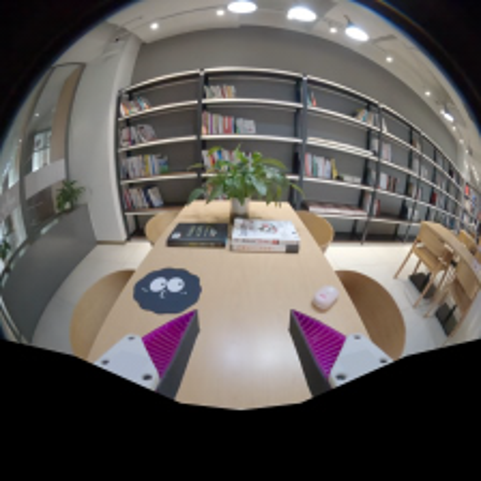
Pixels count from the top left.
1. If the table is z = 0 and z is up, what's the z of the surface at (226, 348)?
It's 0 millimetres up.
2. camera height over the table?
The camera is at 377 millimetres.
